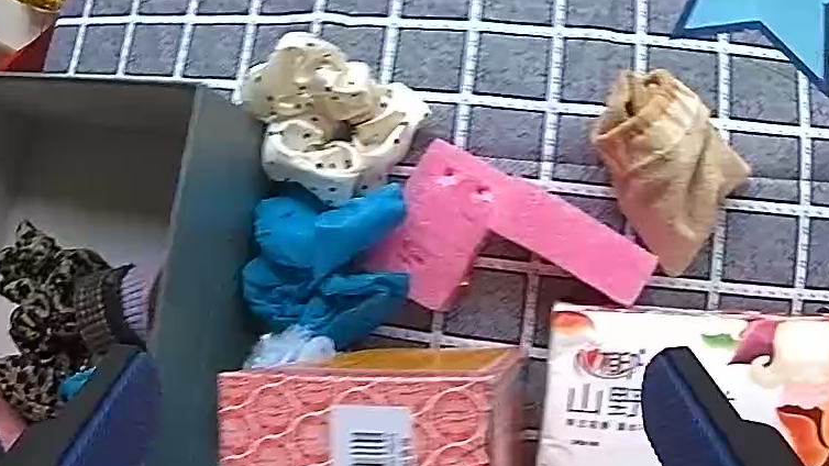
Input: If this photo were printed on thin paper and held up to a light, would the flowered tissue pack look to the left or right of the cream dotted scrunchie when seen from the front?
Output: right
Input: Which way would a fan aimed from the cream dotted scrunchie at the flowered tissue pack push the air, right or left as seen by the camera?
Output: right
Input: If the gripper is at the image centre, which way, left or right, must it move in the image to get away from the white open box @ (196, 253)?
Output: right
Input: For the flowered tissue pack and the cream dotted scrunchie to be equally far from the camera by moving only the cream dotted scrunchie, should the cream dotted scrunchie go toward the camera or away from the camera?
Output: toward the camera
